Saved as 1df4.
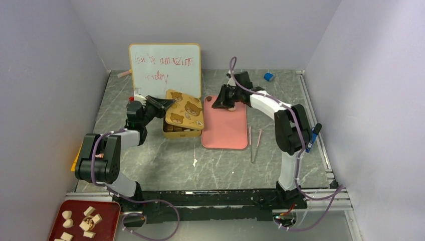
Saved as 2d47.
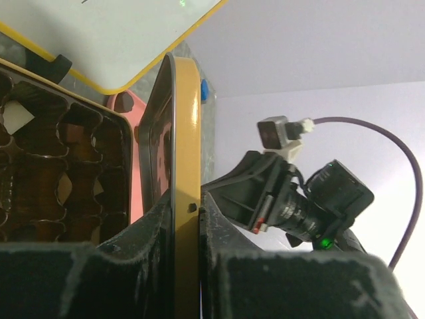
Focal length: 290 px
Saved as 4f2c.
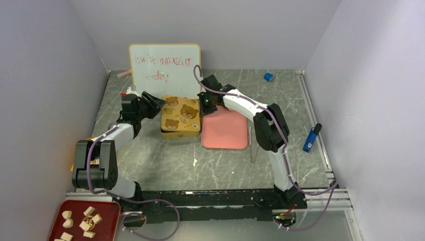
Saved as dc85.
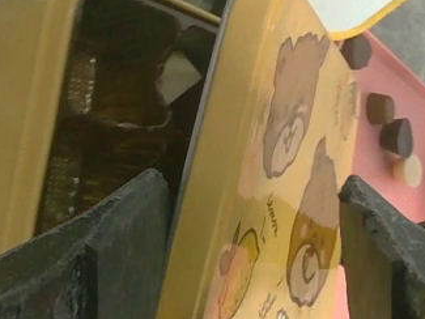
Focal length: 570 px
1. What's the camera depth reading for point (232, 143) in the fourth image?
Its depth is about 14.3 centimeters.
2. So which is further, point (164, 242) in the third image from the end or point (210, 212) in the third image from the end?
Farther: point (210, 212) in the third image from the end
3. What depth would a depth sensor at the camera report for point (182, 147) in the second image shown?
Its depth is about 10.8 centimeters.
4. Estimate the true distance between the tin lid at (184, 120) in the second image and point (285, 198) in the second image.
Best guess: 27.4 centimeters.
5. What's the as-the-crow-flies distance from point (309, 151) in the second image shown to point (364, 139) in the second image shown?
Best guess: 15.1 centimeters.
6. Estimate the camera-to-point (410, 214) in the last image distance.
It's roughly 49.0 centimeters from the lens.
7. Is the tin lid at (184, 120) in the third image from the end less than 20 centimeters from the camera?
Yes
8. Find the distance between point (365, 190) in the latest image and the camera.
Looks like 12.7 centimeters.
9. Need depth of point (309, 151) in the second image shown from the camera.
Looks like 85.2 centimeters.
